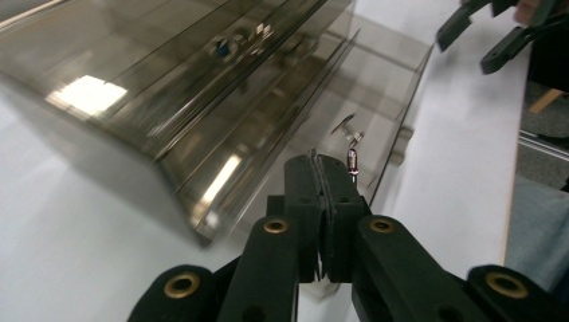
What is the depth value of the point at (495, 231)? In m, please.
0.222 meters from the camera.
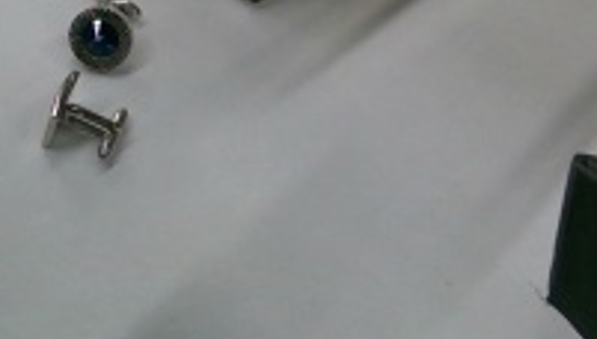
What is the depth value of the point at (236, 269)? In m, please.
0.159 meters from the camera.
